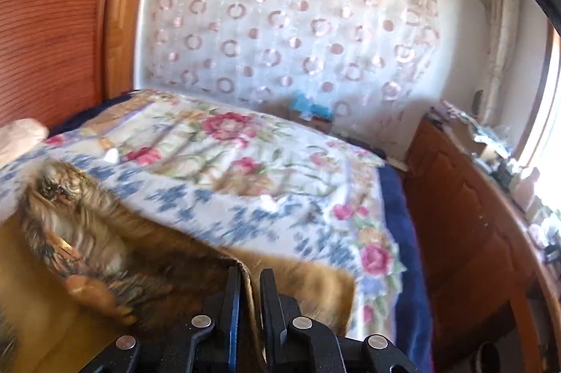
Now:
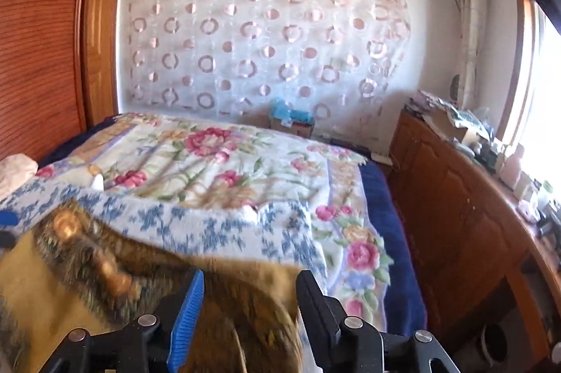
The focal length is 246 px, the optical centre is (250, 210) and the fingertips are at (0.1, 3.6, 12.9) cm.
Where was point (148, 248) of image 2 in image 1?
[168, 232]
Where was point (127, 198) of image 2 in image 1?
[144, 174]
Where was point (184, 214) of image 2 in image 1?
[210, 198]
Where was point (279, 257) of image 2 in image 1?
[314, 255]
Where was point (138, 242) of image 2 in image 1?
[156, 224]
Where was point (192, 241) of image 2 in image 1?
[219, 229]
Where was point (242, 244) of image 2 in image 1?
[276, 239]
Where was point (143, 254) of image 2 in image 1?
[161, 238]
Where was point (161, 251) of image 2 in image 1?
[185, 237]
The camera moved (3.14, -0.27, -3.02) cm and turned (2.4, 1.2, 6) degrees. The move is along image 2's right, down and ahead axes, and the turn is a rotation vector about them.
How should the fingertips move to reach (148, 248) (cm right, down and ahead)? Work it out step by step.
Same point in image 1: (168, 232)
Lens distortion: too large to triangulate
Depth by eye ≈ 19.5 cm
Right of the camera ≈ -8.7 cm
Down from the camera ≈ 3.2 cm
From the fingertips = (right, down, depth) − fingertips = (-8.7, 3.2, 19.5) − (0.1, 3.6, 12.9) = (-8.8, -0.4, 6.6) cm
Between the fingers? no
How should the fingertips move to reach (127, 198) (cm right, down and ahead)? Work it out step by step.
Same point in image 1: (144, 174)
Lens distortion: too large to triangulate
Depth by eye ≈ 30.9 cm
Right of the camera ≈ -17.0 cm
Down from the camera ≈ -1.7 cm
From the fingertips = (right, down, depth) − fingertips = (-17.0, -1.7, 30.9) − (0.1, 3.6, 12.9) = (-17.1, -5.3, 18.0) cm
Between the fingers? no
